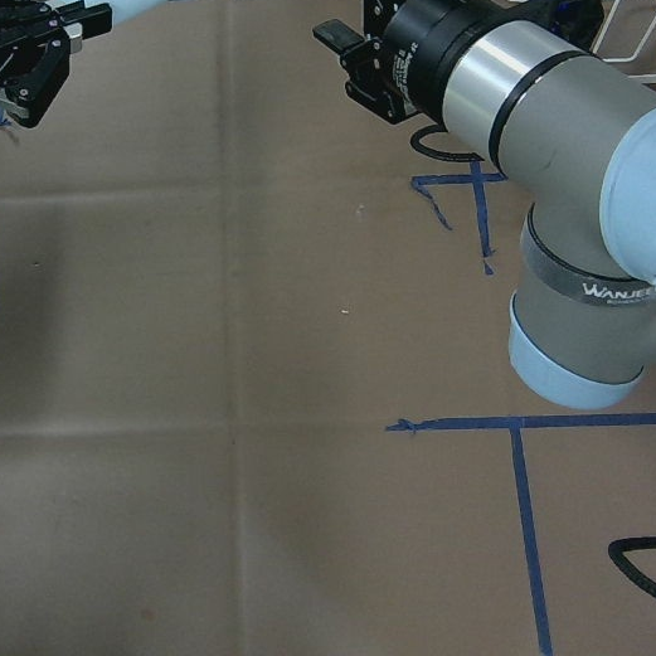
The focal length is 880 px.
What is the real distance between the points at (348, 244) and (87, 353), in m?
0.270
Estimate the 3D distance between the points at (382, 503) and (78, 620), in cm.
27.2
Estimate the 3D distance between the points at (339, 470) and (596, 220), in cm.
42.7
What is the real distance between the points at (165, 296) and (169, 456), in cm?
14.8
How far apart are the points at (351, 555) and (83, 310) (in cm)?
32.4
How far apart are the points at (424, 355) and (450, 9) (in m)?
0.404
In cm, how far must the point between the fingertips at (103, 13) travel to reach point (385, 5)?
19.5
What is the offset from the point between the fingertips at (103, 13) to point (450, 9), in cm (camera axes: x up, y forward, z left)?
-2.3, -11.9, -20.8
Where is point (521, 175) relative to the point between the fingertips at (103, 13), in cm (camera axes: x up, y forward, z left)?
-11.8, -16.0, -23.3
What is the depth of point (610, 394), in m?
0.497
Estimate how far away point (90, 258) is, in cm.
86.3
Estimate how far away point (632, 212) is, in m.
0.391
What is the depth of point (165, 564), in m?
0.745
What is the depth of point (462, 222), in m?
0.862
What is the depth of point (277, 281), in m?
0.838
